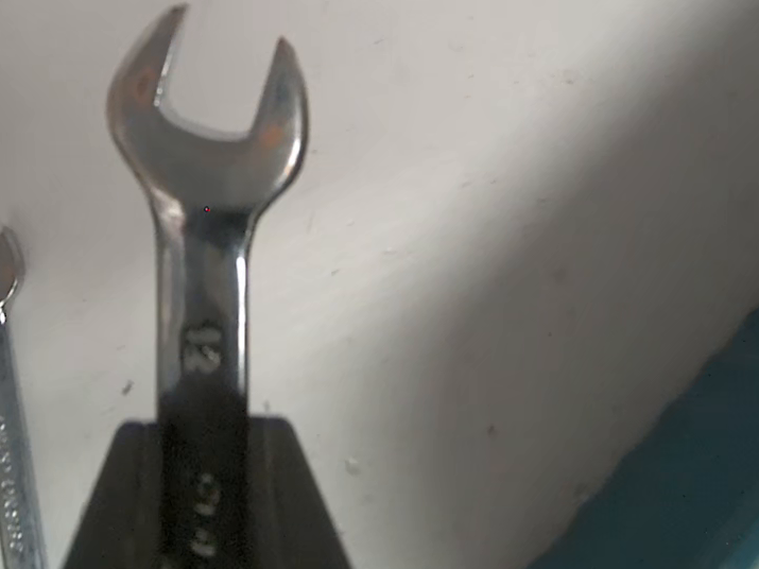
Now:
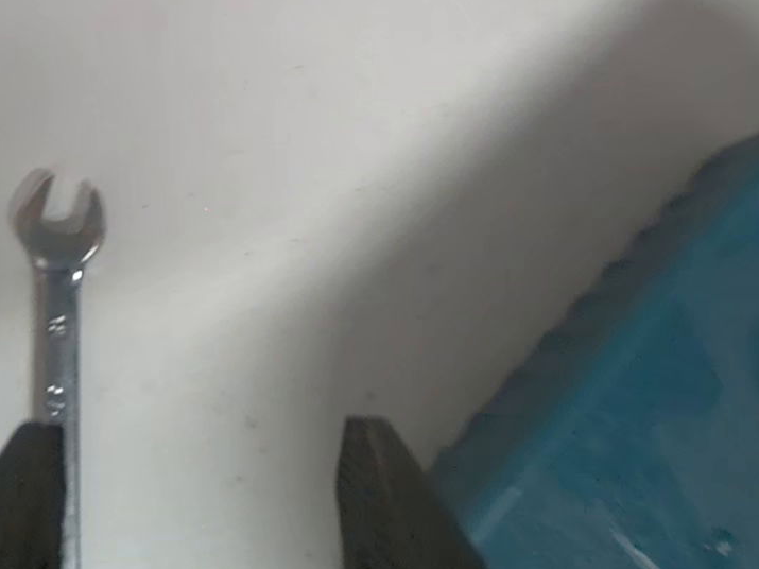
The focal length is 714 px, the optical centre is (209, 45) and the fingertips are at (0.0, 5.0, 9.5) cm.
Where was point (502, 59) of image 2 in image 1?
[637, 7]
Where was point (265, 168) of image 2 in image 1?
[348, 169]
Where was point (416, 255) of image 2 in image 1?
[540, 263]
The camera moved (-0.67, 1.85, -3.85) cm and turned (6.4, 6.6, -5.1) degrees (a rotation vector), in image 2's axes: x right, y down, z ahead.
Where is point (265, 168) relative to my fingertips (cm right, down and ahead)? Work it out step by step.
Match in image 1: (348, 169)
Lens distortion: small
Without the rotation = (348, 169) rotated by (-6.4, -6.6, 5.1) degrees = (252, 259)
Shift in y = 259 − 168 = 91 px
Pixels from centre = 259 − 45 = 214 px
Depth = (focal length × move down − pixels from centre × move ahead) ÷ shift = (714 × 1.85 − 214 × (-3.85)) ÷ 91 = (1320.9 − (-823.9)) ÷ 91 = 2144.8 ÷ 91 = 23.6 cm
Right of the camera ≈ 1.9 cm
Down from the camera ≈ 3.8 cm
From the fingertips = (right, down, depth) − fingertips = (1.9, 3.8, 23.6) − (0.0, 5.0, 9.5) = (1.9, -1.2, 14.1) cm
Is that point where the fingertips would close? no
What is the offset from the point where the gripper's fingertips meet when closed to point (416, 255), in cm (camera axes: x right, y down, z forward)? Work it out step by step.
Match in image 1: (540, 263)
Lens distortion: small
Without the rotation = (540, 263) rotated by (-6.4, -6.6, 5.1) degrees = (433, 367)
Shift in y = 367 − 255 = 112 px
Pixels from centre = 367 − 45 = 322 px
Depth = (focal length × move down − pixels from centre × move ahead) ÷ shift = (714 × 1.85 − 322 × (-3.85)) ÷ 112 = (1320.9 − (-1239.7)) ÷ 112 = 2560.6 ÷ 112 = 22.9 cm
Right of the camera ≈ 6.6 cm
Down from the camera ≈ 6.3 cm
From the fingertips = (right, down, depth) − fingertips = (6.6, 6.3, 22.9) − (0.0, 5.0, 9.5) = (6.6, 1.3, 13.4) cm
Is that point where the fingertips would close? no
